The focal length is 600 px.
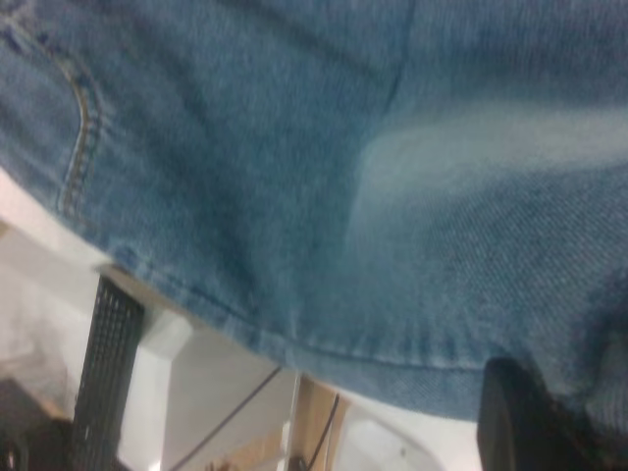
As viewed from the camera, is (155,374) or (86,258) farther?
(155,374)

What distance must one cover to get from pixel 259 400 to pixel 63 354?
457 millimetres

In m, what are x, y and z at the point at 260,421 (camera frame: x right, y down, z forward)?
(-0.114, 0.422, 1.402)

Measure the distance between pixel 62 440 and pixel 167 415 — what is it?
349 millimetres

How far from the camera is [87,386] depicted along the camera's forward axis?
49.66 inches

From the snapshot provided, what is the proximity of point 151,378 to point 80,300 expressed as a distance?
26.8cm

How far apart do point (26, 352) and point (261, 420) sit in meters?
0.596

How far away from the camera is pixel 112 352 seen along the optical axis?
1.188m

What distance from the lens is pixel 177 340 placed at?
113.3 centimetres

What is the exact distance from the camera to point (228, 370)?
1.237m

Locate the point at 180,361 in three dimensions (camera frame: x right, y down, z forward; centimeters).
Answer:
(-24.1, 22.5, 111.9)

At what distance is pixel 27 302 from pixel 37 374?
0.174 meters

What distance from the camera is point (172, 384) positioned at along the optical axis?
112.7 centimetres

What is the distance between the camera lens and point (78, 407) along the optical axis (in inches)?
51.02

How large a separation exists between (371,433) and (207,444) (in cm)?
63.0

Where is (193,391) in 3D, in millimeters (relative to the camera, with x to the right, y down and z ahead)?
(-227, 296, 1181)

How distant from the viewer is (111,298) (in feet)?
3.835

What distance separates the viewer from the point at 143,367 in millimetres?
1163

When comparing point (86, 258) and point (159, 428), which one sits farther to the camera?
point (159, 428)

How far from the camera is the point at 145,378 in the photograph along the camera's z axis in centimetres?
116.7
